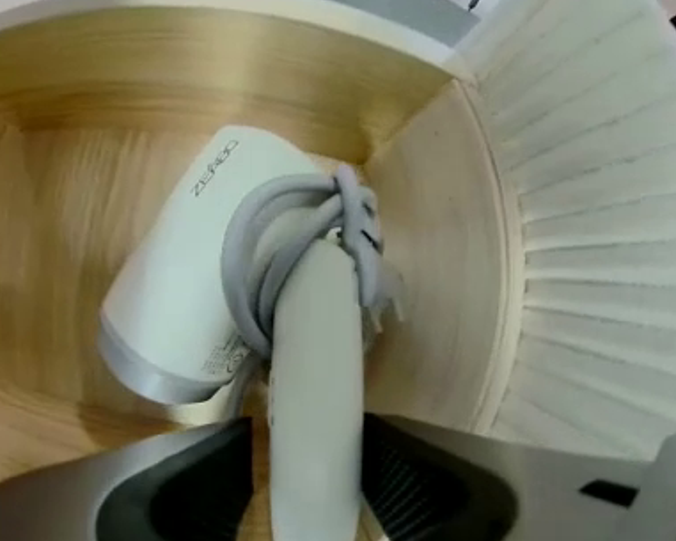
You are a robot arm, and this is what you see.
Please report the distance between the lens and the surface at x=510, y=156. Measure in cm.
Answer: 9.5 cm
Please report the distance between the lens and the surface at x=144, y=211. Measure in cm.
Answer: 14.1 cm
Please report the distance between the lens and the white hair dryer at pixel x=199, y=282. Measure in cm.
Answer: 8.2 cm
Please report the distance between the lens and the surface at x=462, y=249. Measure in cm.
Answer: 11.3 cm
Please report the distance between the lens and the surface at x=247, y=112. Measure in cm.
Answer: 13.2 cm
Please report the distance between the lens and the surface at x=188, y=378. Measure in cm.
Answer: 8.2 cm
